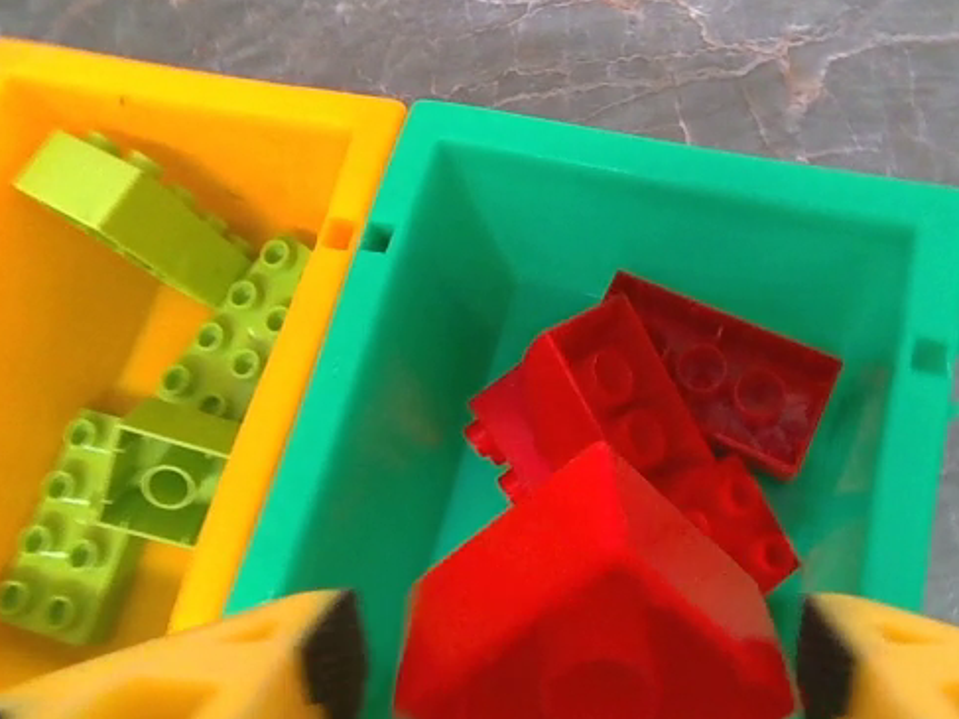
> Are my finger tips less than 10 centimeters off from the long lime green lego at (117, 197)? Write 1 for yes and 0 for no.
0
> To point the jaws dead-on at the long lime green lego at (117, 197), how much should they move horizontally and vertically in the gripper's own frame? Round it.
0.12 meters left / 0.02 meters up
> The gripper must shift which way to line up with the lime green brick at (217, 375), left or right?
left
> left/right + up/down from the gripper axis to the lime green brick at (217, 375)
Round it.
0.11 meters left / 0.04 meters down
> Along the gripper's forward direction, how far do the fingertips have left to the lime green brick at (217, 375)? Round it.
around 0.14 meters
